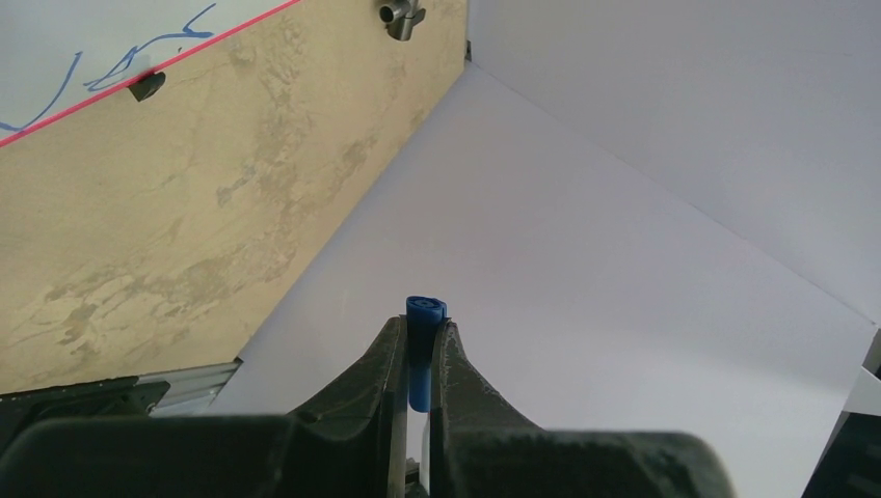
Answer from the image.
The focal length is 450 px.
Measured from the fingertips, the small blue cap seen at x=423, y=348 is 0.019 metres away.
